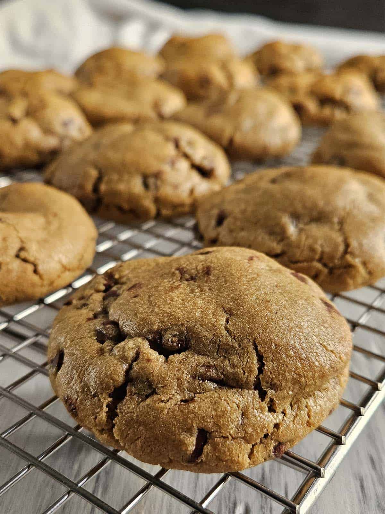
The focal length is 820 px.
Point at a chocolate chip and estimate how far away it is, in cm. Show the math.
Pixel: (169, 342)
Edges: (147, 340), (190, 343)
Span in the image = sqrt((190 - 147)^2 + (343 - 340)^2) = 43 px
True span: about 1.1 cm
Distance from the camera = focal length * true span / span in the image = 820 * 1.1 / 43 = 21.0 cm
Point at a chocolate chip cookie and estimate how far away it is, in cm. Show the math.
Pixel: (200, 358)
Edges: (50, 358), (347, 358)
Span in the image = 347 - 50 = 297 px
True span: about 7.8 cm
Distance from the camera = focal length * true span / span in the image = 820 * 7.8 / 297 = 21.5 cm
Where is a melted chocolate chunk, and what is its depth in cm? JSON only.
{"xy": [199, 444], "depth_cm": 20.1}
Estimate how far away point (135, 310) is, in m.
0.225
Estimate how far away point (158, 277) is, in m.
0.237
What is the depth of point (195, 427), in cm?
20.2
